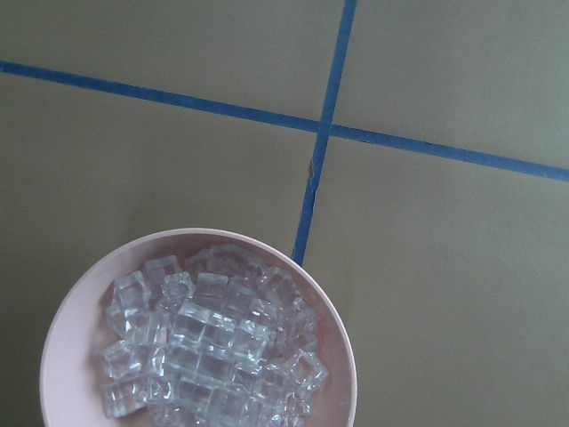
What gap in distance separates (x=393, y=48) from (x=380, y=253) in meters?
0.18

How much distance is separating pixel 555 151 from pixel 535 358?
0.18 m

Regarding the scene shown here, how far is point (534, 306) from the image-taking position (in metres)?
0.35

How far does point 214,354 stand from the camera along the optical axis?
0.30 m

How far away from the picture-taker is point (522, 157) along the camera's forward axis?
351 mm

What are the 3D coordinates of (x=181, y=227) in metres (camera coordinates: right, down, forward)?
(-0.090, 0.013, 0.357)

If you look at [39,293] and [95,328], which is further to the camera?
[39,293]

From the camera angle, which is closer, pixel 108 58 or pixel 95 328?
pixel 95 328

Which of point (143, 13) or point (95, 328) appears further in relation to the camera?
point (143, 13)

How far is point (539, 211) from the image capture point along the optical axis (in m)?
0.35

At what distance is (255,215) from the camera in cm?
35.6

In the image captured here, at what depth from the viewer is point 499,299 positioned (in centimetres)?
35.2

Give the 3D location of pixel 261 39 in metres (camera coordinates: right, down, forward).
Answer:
(-0.021, -0.149, 0.355)

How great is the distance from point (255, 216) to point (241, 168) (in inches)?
1.71

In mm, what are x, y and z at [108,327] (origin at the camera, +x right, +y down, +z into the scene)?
(-135, 88, 313)

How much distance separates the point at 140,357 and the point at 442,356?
0.810ft

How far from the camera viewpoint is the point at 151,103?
357 mm

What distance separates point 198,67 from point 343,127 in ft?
0.45

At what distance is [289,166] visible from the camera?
0.35 meters

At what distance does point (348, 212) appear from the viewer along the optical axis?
354mm

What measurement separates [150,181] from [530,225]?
32.9 centimetres
